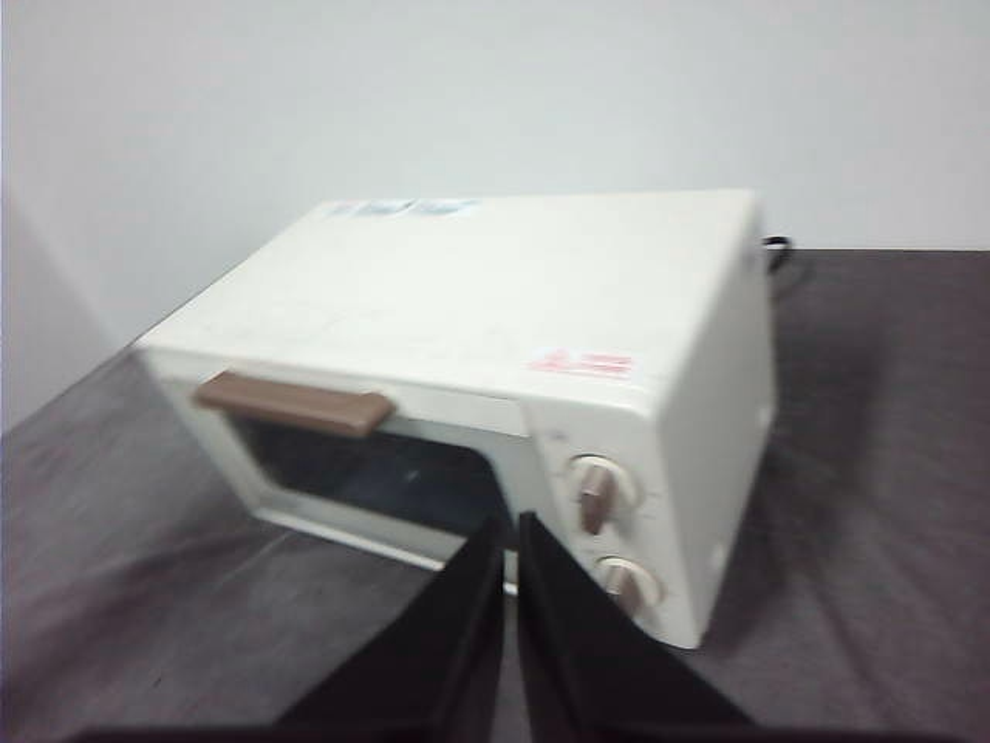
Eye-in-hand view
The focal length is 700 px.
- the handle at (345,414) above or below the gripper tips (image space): above
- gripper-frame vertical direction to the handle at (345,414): down
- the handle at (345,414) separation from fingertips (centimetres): 25.7
